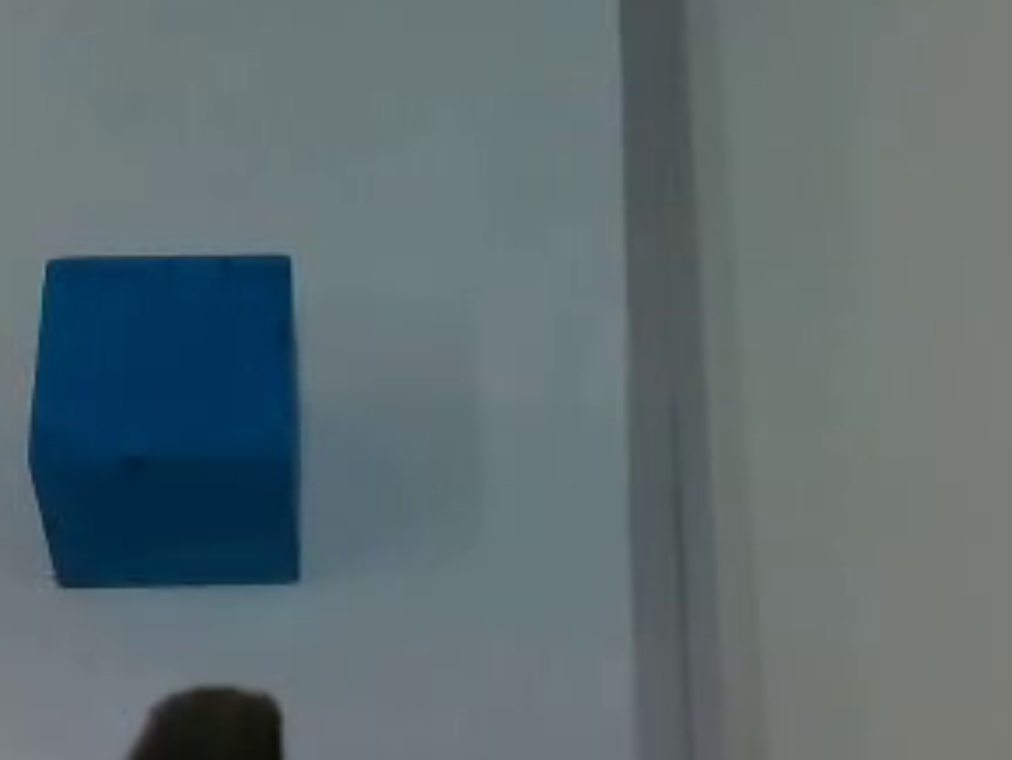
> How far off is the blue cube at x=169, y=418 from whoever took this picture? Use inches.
Roughly 15.5 in
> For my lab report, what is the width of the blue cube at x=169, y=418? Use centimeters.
Roughly 4.9 cm
